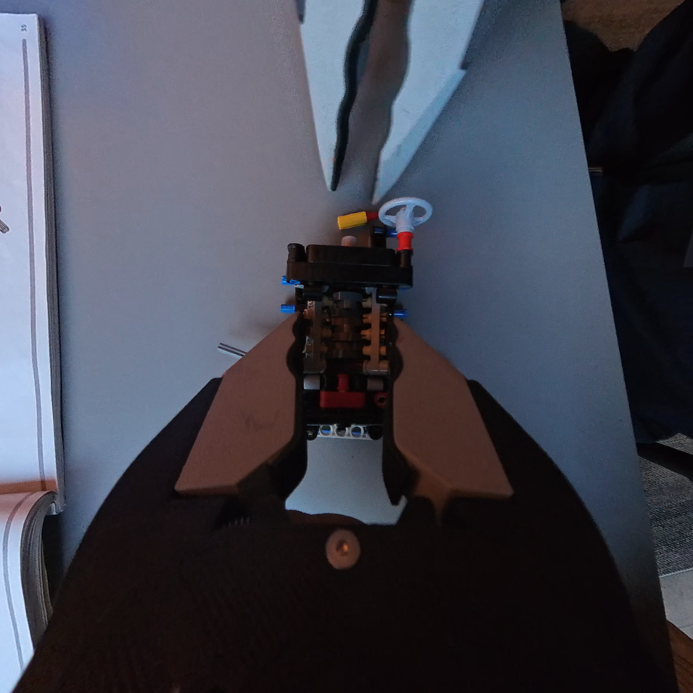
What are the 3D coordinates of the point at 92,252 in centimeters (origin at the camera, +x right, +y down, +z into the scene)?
(-14.2, -5.3, 16.3)

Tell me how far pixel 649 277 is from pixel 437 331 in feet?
0.481

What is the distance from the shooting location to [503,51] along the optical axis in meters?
0.182

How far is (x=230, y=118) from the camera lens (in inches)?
6.67

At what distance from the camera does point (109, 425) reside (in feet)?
0.529

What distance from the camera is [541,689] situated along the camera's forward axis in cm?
3.7

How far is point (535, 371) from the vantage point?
0.179 m

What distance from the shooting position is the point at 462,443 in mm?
73

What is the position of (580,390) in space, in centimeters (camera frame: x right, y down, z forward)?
(14.5, 2.7, 18.0)

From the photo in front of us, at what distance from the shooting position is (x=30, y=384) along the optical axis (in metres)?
0.155

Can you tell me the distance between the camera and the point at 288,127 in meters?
0.172

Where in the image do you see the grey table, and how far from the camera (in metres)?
(150,187), 0.166 metres

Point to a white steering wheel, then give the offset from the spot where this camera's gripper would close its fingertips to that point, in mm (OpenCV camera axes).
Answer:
(405, 214), offset (25, -41, -28)

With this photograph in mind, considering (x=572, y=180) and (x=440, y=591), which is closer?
(x=440, y=591)

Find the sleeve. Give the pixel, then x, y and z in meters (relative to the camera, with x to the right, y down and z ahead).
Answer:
(352, 220), at (0.003, -0.072, 0.167)

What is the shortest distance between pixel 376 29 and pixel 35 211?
0.222 meters

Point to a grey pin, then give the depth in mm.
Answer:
[230,350], 165 mm

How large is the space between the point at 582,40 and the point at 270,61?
302 mm

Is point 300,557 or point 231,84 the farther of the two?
point 231,84

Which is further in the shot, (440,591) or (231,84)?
(231,84)

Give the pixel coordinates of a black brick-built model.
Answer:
(349,262)

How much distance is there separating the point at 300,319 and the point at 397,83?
0.164m
